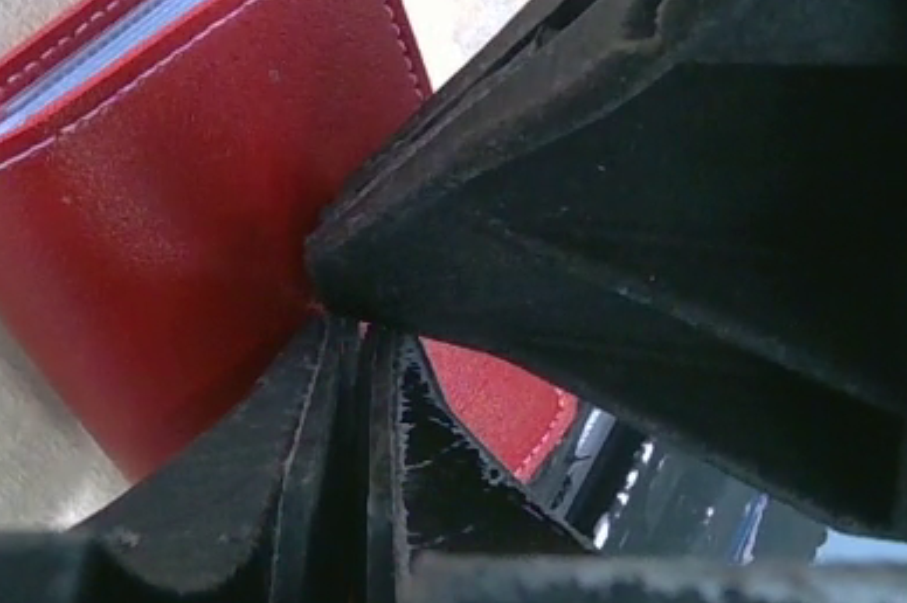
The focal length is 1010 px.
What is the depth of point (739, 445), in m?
0.117
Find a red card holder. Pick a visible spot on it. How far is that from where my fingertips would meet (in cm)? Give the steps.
Where the fingertips would meet: pixel (363, 342), depth ≈ 14.8 cm
Red card holder: pixel (120, 192), depth ≈ 13.1 cm
Ahead = object depth − fingertip depth = 13.1 − 14.8 = -1.7 cm
Right of the fingertips ≈ -3.1 cm
Down from the fingertips ≈ -2.2 cm
Straight-line distance = √(ahead² + right² + down²) = √((-1.7)² + (-3.1)² + (-2.2)²) = 4.2 cm
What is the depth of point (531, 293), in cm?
12.5
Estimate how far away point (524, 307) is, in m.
0.128
